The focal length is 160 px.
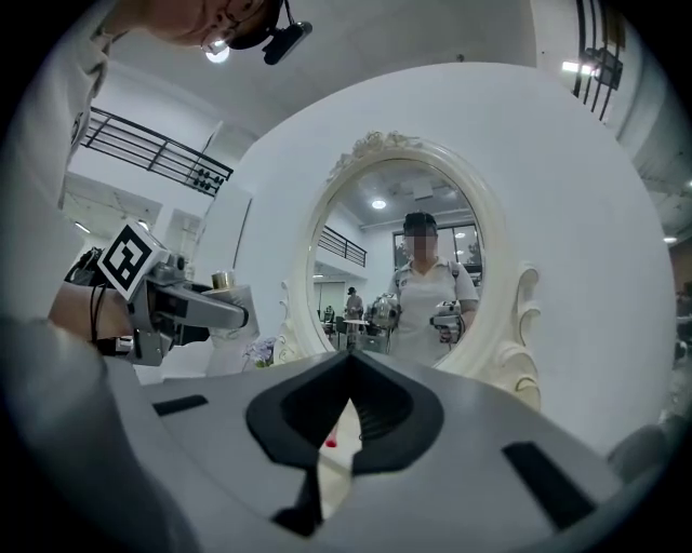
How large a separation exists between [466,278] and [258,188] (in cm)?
138.2

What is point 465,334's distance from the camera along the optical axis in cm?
24.0

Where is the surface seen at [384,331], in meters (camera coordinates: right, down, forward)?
(0.078, 0.130, 0.344)

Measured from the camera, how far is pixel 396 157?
0.383m

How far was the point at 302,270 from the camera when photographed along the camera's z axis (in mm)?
490

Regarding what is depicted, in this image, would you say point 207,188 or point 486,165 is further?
point 207,188

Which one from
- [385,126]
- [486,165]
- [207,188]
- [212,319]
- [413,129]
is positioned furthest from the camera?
[207,188]

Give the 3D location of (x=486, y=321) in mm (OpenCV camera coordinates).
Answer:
(219, 79, 210)

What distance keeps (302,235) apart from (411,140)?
0.415m

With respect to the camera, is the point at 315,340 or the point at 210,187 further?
the point at 210,187

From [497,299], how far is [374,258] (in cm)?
27.2

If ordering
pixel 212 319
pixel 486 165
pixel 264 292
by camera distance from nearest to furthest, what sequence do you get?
pixel 212 319
pixel 486 165
pixel 264 292

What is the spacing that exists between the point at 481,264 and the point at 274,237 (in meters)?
0.760

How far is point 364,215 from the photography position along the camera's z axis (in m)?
0.439

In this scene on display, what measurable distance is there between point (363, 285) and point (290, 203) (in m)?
0.532

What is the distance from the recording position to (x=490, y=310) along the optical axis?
0.210 meters

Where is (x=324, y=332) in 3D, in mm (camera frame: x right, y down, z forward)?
(-64, 162, 422)

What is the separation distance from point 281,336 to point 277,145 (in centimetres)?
153.7

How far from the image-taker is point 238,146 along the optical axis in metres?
3.010

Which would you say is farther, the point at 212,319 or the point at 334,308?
the point at 334,308

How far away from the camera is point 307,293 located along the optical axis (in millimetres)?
469

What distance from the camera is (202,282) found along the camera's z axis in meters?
0.837

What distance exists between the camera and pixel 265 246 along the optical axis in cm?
75.0
